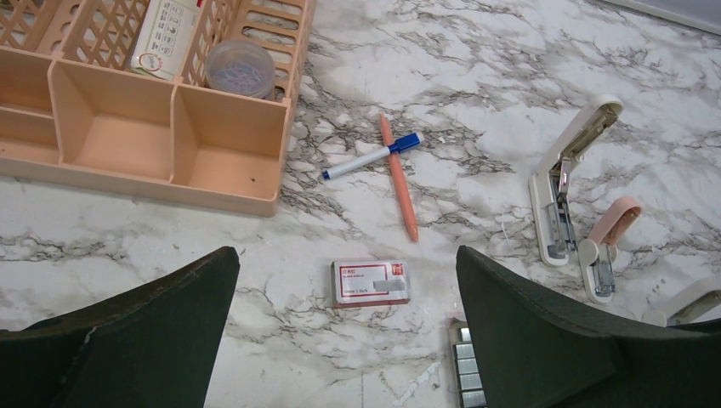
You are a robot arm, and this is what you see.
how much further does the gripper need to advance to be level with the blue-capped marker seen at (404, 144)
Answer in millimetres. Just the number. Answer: 207
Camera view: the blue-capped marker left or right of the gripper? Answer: right
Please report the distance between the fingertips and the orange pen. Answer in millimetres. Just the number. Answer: 236
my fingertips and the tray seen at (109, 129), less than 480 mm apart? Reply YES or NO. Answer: YES
